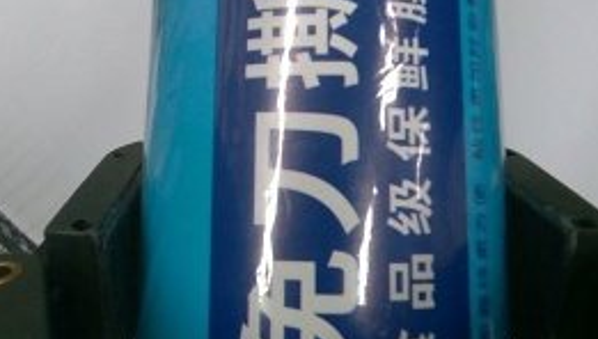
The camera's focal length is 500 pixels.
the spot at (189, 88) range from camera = 7 cm
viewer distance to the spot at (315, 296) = 6 cm
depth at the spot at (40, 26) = 33 cm
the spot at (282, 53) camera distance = 7 cm
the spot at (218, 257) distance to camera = 7 cm
